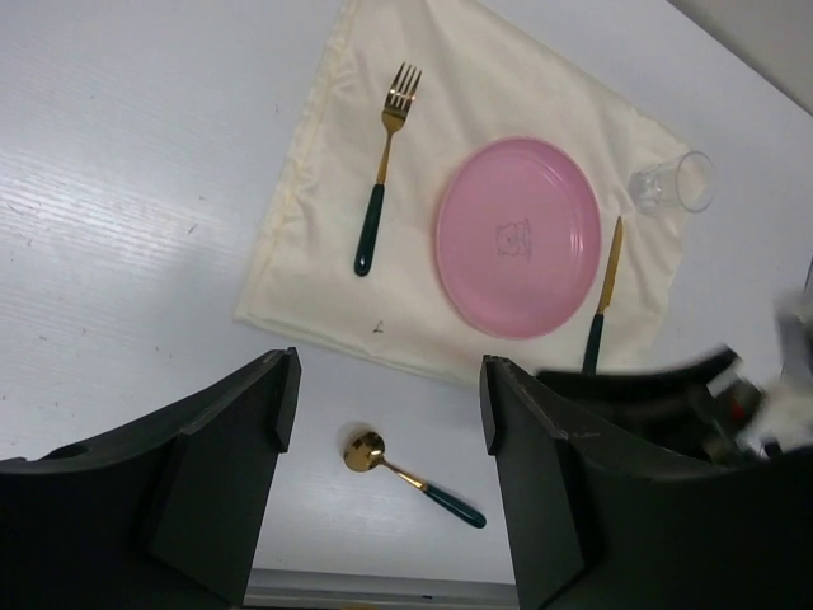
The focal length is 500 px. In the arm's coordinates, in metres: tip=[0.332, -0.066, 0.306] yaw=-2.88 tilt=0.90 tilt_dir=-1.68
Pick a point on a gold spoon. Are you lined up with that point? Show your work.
Gold spoon: pixel (365, 445)
Where the gripper would land, going straight down: (255, 308)
Error right in the picture ≈ 0.096 m
Error up in the picture ≈ -0.128 m
Picture right, in the arm's axes = (cos(yaw), sin(yaw)) = (cos(-2.88), sin(-2.88)) = (-0.966, -0.259)
Picture up, in the arm's axes = (-sin(yaw), cos(yaw)) = (0.259, -0.966)
Move = error right × picture right + error up × picture up = 0.096 × (-0.966, -0.259) + (-0.128) × (0.259, -0.966) = (-0.126, 0.099) m
Target = tip + move = (0.332, -0.066) + (-0.126, 0.099) = (0.206, 0.033) m
Distance to move = √((-0.126)² + 0.099²) = 0.160 m
Lined up (within 0.02 m)? 0.160 ≥ 0.02, so no
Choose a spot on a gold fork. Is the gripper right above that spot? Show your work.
Gold fork: pixel (399, 98)
Where the gripper would land, going straight down: (255, 308)
Error right in the picture ≈ 0.127 m
Error up in the picture ≈ 0.188 m
Picture right, in the arm's axes = (cos(yaw), sin(yaw)) = (cos(-2.88), sin(-2.88)) = (-0.966, -0.259)
Picture up, in the arm's axes = (-sin(yaw), cos(yaw)) = (0.259, -0.966)
Move = error right × picture right + error up × picture up = 0.127 × (-0.966, -0.259) + 0.188 × (0.259, -0.966) = (-0.074, -0.215) m
Target = tip + move = (0.332, -0.066) + (-0.074, -0.215) = (0.258, -0.281) m
Distance to move = √((-0.074)² + (-0.215)²) = 0.227 m
Lined up (within 0.02 m)? 0.227 ≥ 0.02, so no
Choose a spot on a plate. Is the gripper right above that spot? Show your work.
Plate: pixel (517, 247)
Where the gripper would land, going straight down: (255, 308)
Error right in the picture ≈ 0.260 m
Error up in the picture ≈ 0.059 m
Picture right, in the arm's axes = (cos(yaw), sin(yaw)) = (cos(-2.88), sin(-2.88)) = (-0.966, -0.259)
Picture up, in the arm's axes = (-sin(yaw), cos(yaw)) = (0.259, -0.966)
Move = error right × picture right + error up × picture up = 0.260 × (-0.966, -0.259) + 0.059 × (0.259, -0.966) = (-0.236, -0.124) m
Target = tip + move = (0.332, -0.066) + (-0.236, -0.124) = (0.096, -0.190) m
Distance to move = √((-0.236)² + (-0.124)²) = 0.267 m
Lined up (within 0.02 m)? 0.267 ≥ 0.02, so no
